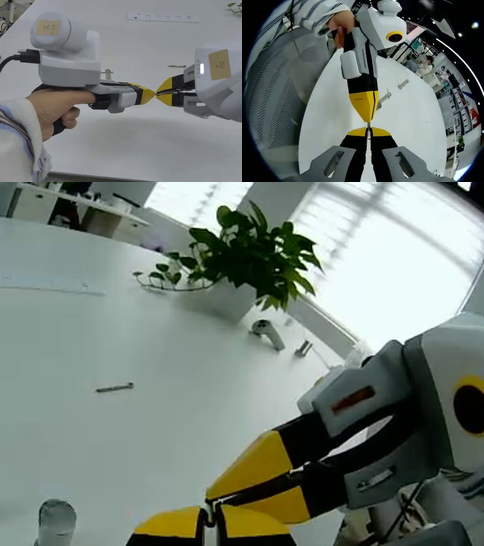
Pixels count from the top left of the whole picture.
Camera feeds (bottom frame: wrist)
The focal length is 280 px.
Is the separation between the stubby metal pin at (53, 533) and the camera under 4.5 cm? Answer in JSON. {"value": false}
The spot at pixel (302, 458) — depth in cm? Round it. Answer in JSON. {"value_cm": 13}
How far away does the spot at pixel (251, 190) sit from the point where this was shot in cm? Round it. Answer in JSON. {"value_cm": 258}
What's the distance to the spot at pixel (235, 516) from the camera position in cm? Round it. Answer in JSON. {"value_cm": 10}
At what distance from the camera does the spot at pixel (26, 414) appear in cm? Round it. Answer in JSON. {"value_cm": 19}
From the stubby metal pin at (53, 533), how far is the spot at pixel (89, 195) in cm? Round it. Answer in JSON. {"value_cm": 368}
